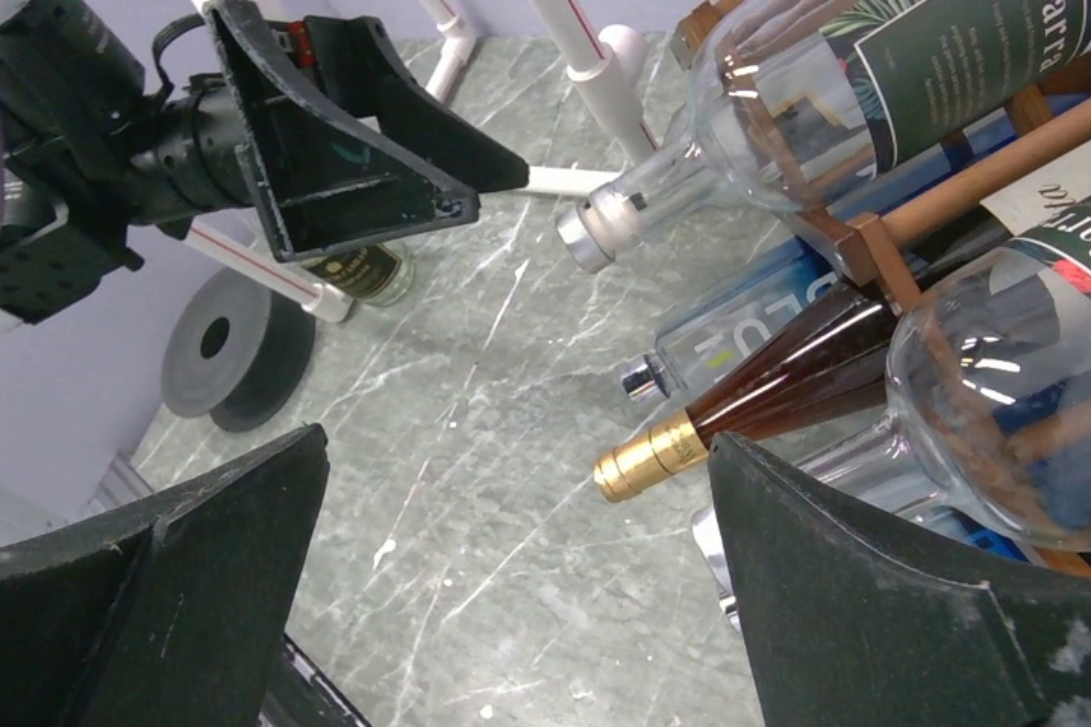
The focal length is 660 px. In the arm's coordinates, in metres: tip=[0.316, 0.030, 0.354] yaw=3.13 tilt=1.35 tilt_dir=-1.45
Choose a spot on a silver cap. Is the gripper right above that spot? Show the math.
Silver cap: pixel (584, 249)
Going straight down, the gripper lands at: (811, 592)
Error right in the picture ≈ -0.035 m
Error up in the picture ≈ 0.131 m
Picture right, in the arm's axes = (cos(yaw), sin(yaw)) = (cos(3.13), sin(3.13)) = (-1.000, 0.012)
Picture up, in the arm's axes = (-sin(yaw), cos(yaw)) = (-0.012, -1.000)
Move = error right × picture right + error up × picture up = -0.035 × (-1.000, 0.012) + 0.131 × (-0.012, -1.000) = (0.033, -0.131) m
Target = tip + move = (0.316, 0.030) + (0.033, -0.131) = (0.349, -0.101) m
Distance to move = √(0.033² + (-0.131)²) = 0.135 m
Lined up (within 0.02 m)? 0.135 ≥ 0.02, so no
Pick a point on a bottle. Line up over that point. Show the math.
Bottle: pixel (834, 84)
Going straight down, the gripper lands at: (811, 592)
Error right in the picture ≈ 0.081 m
Error up in the picture ≈ 0.147 m
Picture right, in the arm's axes = (cos(yaw), sin(yaw)) = (cos(3.13), sin(3.13)) = (-1.000, 0.012)
Picture up, in the arm's axes = (-sin(yaw), cos(yaw)) = (-0.012, -1.000)
Move = error right × picture right + error up × picture up = 0.081 × (-1.000, 0.012) + 0.147 × (-0.012, -1.000) = (-0.083, -0.146) m
Target = tip + move = (0.316, 0.030) + (-0.083, -0.146) = (0.233, -0.116) m
Distance to move = √((-0.083)² + (-0.146)²) = 0.168 m
Lined up before the move (within 0.02 m)? 0.168 ≥ 0.02, so no
